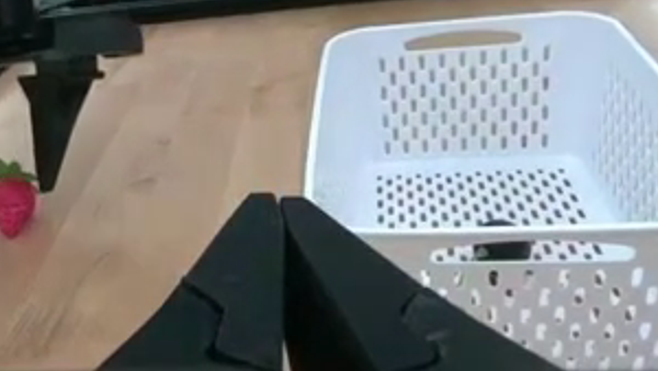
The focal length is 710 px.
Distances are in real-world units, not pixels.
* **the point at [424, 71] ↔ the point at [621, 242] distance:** 7 inches
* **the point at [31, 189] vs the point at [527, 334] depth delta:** 5 inches
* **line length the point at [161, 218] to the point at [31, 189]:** 3 inches
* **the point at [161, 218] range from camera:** 16 inches
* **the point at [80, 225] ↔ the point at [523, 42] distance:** 11 inches
